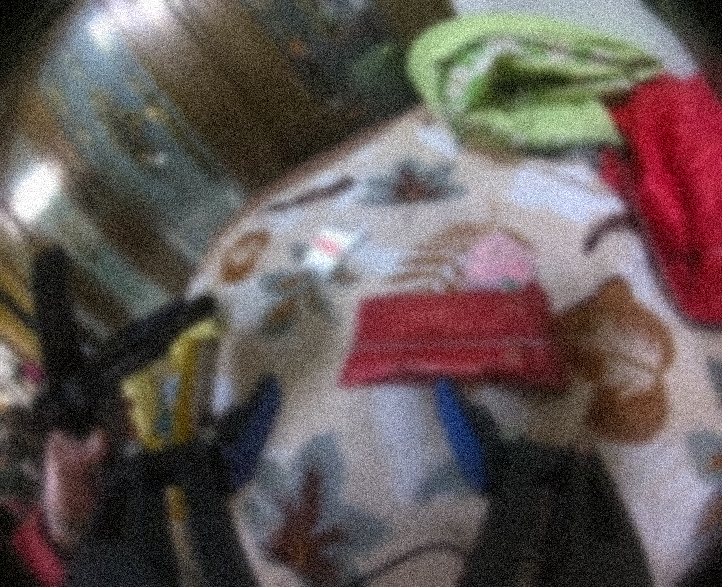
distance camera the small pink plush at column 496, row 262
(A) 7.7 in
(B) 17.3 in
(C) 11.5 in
(A)
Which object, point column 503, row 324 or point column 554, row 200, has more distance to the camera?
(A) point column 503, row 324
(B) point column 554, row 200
(B)
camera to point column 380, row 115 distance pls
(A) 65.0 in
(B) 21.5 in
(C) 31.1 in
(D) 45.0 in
(C)
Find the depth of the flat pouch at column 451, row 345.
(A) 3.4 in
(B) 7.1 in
(B)
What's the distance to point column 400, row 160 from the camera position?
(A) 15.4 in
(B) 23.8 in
(A)
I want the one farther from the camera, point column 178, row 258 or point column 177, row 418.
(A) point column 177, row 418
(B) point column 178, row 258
(B)
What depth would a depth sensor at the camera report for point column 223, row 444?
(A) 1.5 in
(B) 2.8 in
(B)
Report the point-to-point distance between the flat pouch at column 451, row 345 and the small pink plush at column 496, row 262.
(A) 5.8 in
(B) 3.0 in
(B)
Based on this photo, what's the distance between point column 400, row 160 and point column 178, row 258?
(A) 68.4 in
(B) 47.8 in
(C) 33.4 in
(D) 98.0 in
(B)
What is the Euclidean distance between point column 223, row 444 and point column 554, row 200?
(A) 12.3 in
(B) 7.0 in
(A)
